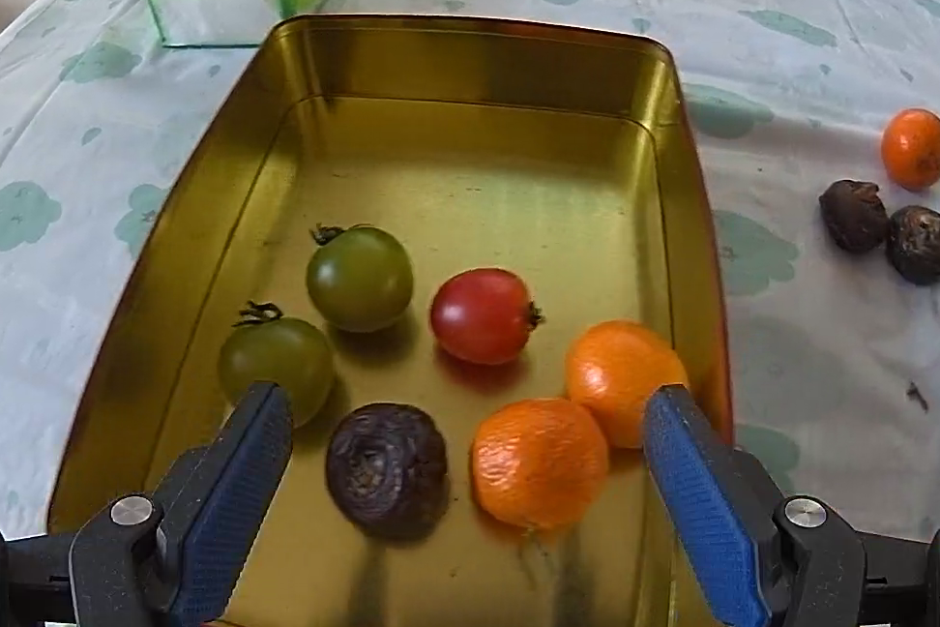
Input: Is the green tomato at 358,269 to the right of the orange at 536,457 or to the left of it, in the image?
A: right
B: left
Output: B
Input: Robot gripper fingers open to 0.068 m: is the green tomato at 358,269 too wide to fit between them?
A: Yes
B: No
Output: B
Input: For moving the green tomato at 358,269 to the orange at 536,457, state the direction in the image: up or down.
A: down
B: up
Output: A
